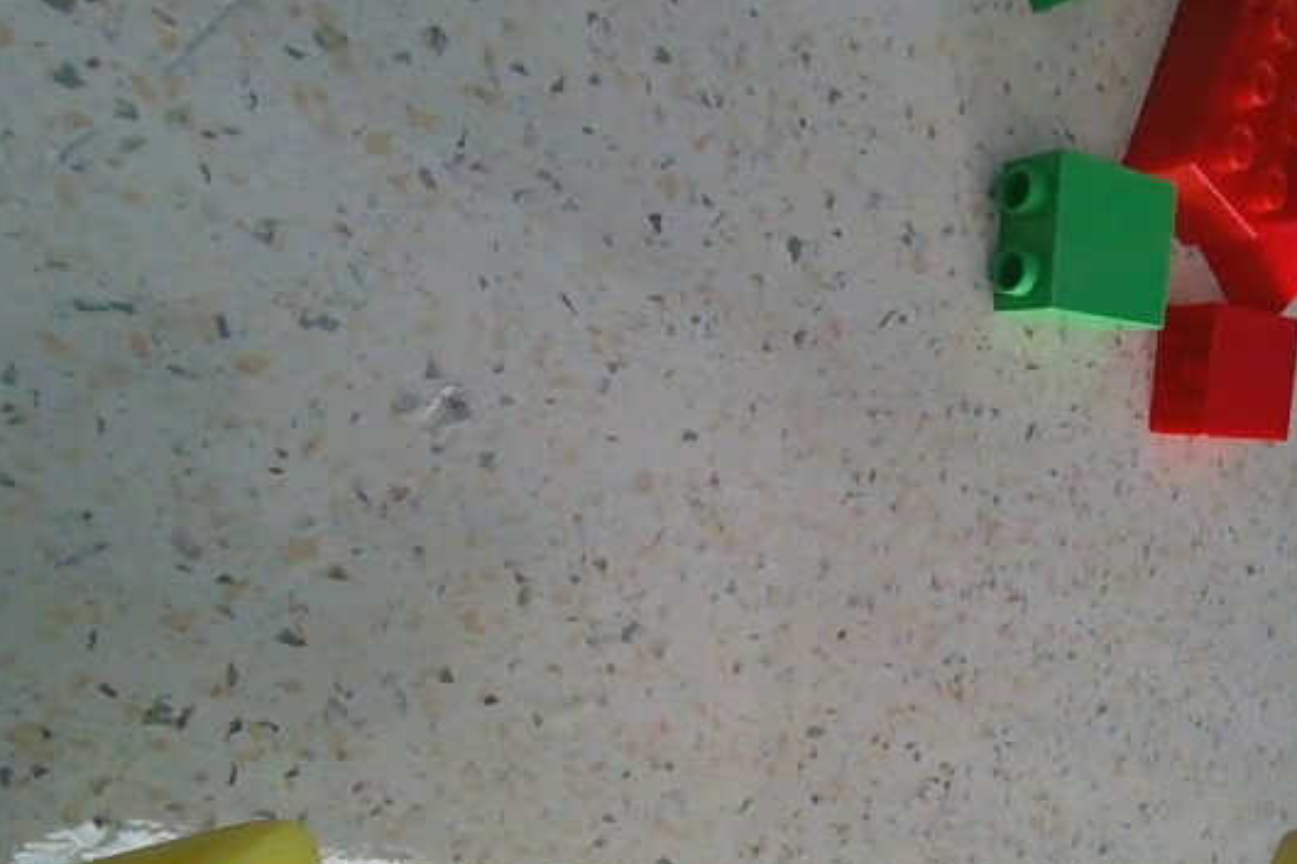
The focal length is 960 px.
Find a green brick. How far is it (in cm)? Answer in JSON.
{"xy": [1085, 238], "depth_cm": 19.2}
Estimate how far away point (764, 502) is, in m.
0.176
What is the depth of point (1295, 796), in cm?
30.3
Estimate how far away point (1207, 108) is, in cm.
20.5
